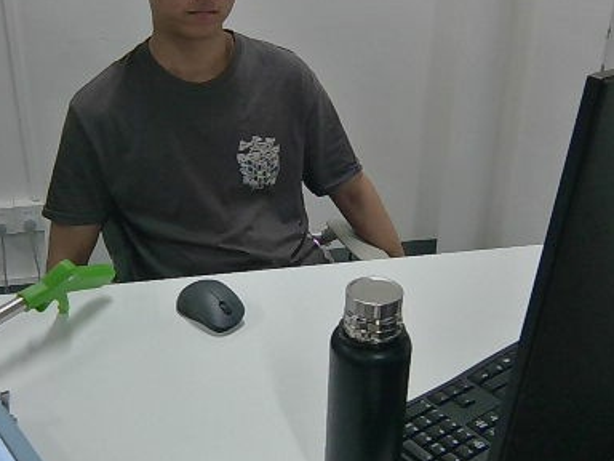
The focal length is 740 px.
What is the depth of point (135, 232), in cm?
134.1
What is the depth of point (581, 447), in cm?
52.9
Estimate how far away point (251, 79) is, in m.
1.293
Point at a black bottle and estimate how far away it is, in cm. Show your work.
Location: (371, 346)
Edges: (327, 396), (404, 399)
Size in pixels = √((404 - 327)² + (399 - 396)²) = 77 px
Physical size ≈ 6.6 cm
Depth = focal length × physical size / size in pixels = 740 × 6.6 / 77 = 63.4 cm
